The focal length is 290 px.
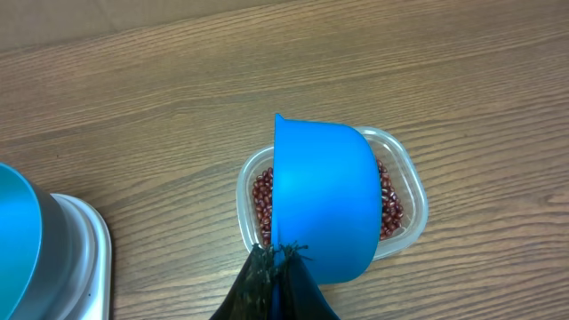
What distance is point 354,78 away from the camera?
0.38 meters

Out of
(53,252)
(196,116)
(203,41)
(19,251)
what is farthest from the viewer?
(203,41)

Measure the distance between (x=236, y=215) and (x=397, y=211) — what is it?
0.542 ft

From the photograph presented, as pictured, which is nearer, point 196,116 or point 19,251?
point 19,251

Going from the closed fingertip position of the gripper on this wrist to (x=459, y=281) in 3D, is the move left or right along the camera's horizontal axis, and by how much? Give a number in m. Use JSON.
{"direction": "right", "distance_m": 0.174}

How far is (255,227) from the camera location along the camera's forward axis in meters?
0.24

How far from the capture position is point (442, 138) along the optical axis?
1.128 feet

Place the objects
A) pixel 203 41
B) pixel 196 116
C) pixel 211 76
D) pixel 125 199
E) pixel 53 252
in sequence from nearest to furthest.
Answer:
pixel 53 252
pixel 125 199
pixel 196 116
pixel 211 76
pixel 203 41

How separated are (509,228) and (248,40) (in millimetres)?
395

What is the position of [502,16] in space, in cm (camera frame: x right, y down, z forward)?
(32.3, -20.8, 41.9)

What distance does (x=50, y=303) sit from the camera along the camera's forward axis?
22.8 cm

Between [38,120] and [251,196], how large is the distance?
1.066 ft

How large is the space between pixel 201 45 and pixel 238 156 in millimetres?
188

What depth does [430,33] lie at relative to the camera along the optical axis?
411 millimetres

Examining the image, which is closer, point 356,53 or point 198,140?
point 198,140

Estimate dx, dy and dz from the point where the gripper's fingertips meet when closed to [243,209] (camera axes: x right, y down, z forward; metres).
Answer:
(-0.033, 0.008, 0.150)

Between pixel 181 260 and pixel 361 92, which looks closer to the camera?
pixel 181 260

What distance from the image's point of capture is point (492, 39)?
0.40m

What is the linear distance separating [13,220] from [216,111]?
0.23 m

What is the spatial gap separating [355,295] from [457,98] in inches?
10.77

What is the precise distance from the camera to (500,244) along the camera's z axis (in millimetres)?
294

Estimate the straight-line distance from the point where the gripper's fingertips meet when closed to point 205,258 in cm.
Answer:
22.9

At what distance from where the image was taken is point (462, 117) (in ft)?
1.16

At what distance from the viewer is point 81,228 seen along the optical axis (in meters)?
0.28

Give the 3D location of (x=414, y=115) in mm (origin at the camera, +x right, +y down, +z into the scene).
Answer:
(165, -54, 358)

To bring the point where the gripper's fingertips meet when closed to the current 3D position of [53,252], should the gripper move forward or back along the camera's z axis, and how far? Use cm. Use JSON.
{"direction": "forward", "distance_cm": 12.7}

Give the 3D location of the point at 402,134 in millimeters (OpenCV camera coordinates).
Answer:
(145, -29, 347)
